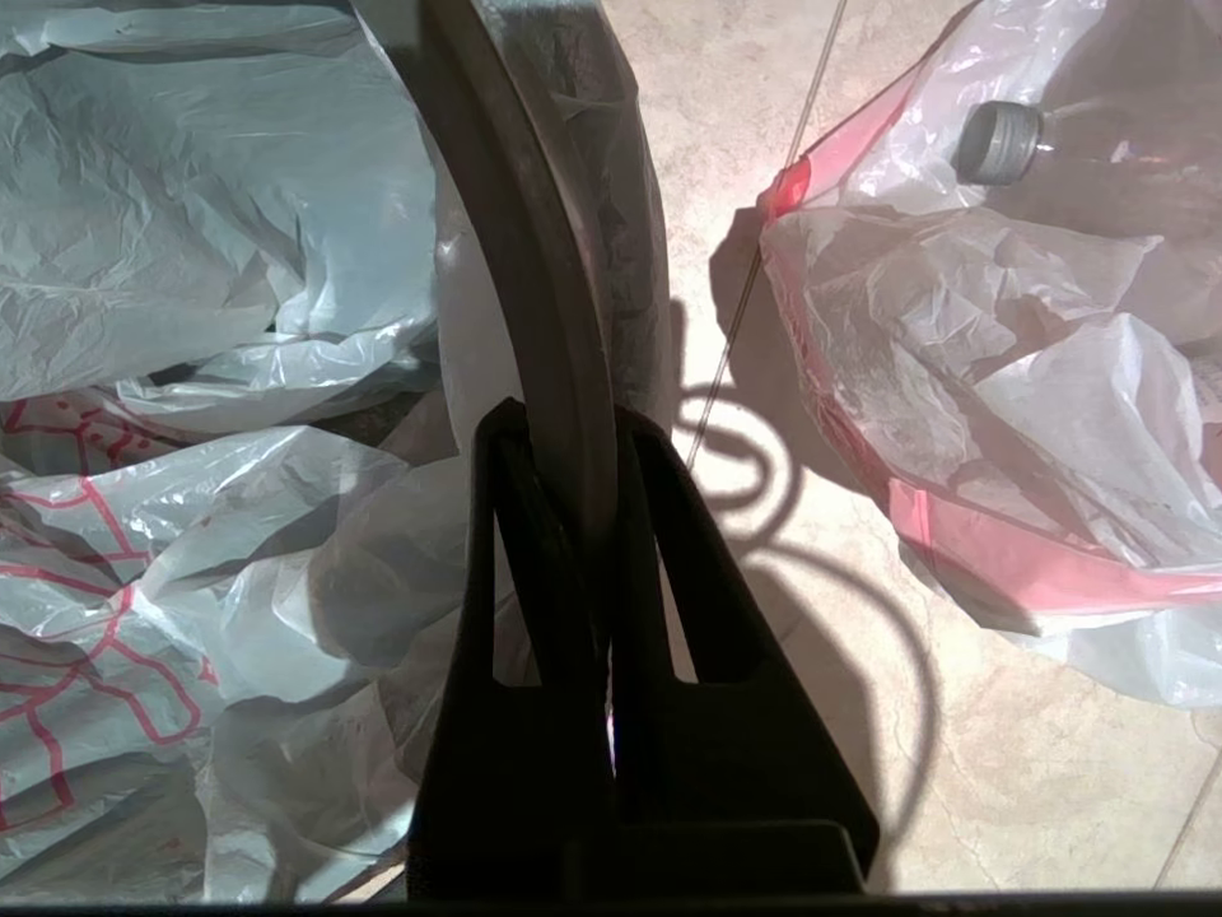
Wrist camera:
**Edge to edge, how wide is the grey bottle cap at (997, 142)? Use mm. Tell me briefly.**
The width of the grey bottle cap at (997, 142) is 26 mm.

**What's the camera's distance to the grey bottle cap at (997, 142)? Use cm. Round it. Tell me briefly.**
In camera coordinates, the grey bottle cap at (997, 142) has a depth of 29 cm.

